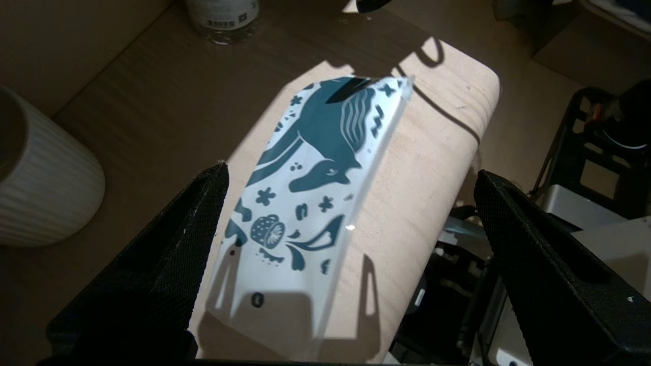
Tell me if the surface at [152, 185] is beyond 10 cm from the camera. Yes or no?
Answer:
Yes
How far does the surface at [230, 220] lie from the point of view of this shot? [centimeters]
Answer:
I'd estimate 28.1 cm.
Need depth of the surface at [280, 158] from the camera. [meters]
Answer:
It's roughly 0.305 m from the lens.
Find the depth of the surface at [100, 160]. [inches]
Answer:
About 11.1 in.
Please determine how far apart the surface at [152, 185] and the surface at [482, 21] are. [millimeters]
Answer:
Just about 1626 mm.
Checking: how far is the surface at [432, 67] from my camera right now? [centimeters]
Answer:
About 36.4 cm.
